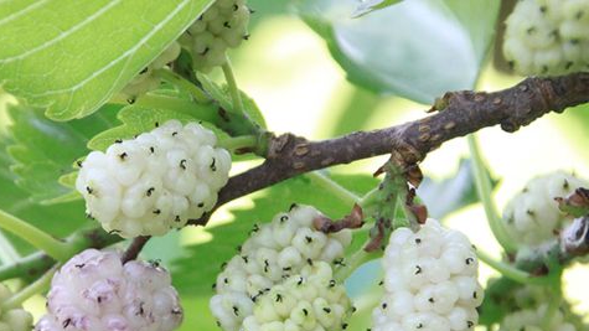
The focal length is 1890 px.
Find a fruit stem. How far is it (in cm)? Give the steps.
Position in the image: (489, 198)
Edge pixels: (469, 135), (507, 253)
Size in pixels = sqrt((507 - 469)^2 + (253 - 135)^2) = 124 px
Real size: about 1.5 cm
Distance from the camera = focal length * real size / size in pixels = 1890 * 1.5 / 124 = 22.9 cm
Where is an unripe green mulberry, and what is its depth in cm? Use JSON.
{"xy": [425, 306], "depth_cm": 18.5}
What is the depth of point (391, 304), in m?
0.187
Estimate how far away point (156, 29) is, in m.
0.182
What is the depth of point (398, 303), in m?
0.186
